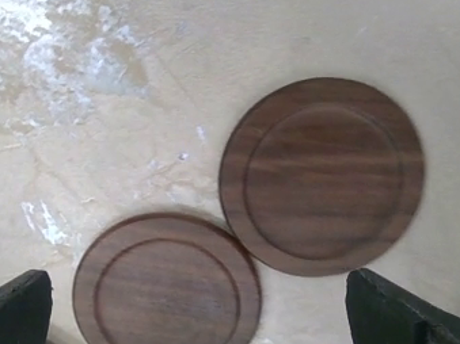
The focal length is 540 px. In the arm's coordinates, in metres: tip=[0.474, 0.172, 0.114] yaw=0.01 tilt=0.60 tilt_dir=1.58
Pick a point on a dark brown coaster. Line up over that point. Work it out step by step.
Dark brown coaster: pixel (323, 161)
Spot straight below the gripper: (200, 196)
Gap right in the image ≈ 0.053 m
Gap up in the image ≈ 0.016 m
Image right, in the arm's axes = (cos(yaw), sin(yaw)) = (cos(0.01), sin(0.01)) = (1.000, 0.010)
Image up, in the arm's axes = (-sin(yaw), cos(yaw)) = (-0.010, 1.000)
Move = gap right × image right + gap up × image up = 0.053 × (1.000, 0.010) + 0.016 × (-0.010, 1.000) = (0.053, 0.017) m
Goal = tip + move = (0.474, 0.172) + (0.053, 0.017) = (0.527, 0.189) m
Length of the move = √(0.053² + 0.017²) = 0.056 m
Lined up before the move (within 0.02 m)? 0.056 ≥ 0.02, so no
